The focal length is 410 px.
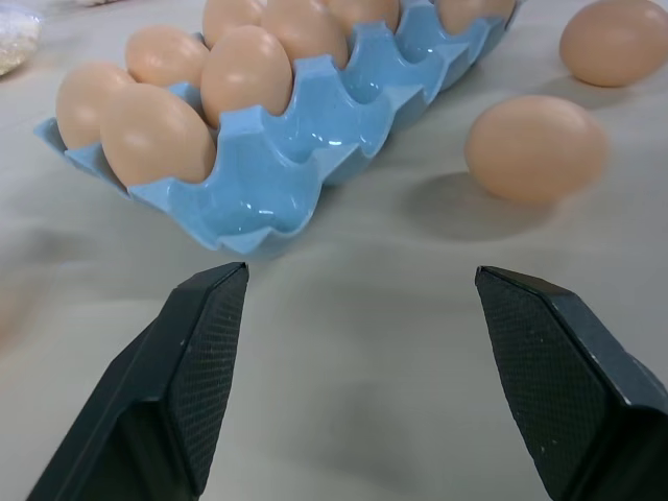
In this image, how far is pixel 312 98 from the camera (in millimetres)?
184

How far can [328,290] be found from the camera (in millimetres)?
148

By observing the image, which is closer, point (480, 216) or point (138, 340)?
point (138, 340)

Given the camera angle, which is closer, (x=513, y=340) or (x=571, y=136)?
(x=513, y=340)

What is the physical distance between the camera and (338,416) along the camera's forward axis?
110mm

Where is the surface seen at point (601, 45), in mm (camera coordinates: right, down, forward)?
(137, -106, 208)

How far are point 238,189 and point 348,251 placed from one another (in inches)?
1.97

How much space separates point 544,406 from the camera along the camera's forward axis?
0.072 meters

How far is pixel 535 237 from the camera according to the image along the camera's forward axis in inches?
6.12

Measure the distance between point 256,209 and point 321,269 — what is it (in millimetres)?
38

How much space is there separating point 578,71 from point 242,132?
190mm

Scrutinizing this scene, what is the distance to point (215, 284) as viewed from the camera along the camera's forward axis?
0.268 ft

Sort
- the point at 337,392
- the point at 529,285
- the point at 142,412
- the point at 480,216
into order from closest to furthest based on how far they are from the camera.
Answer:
the point at 142,412
the point at 529,285
the point at 337,392
the point at 480,216

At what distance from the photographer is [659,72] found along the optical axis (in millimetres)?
225

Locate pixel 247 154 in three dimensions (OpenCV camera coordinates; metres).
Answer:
(-0.033, -0.038, 0.160)

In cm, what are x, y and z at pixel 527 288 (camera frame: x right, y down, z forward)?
(3.8, 0.7, 8.1)

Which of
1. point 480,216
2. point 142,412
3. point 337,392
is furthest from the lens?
point 480,216

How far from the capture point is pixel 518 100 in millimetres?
151

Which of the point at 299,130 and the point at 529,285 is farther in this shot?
the point at 299,130

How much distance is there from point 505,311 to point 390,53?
168 mm

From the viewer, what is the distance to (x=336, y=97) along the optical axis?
18.6 centimetres

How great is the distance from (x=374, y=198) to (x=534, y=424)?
123mm

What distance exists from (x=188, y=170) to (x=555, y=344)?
0.135 m
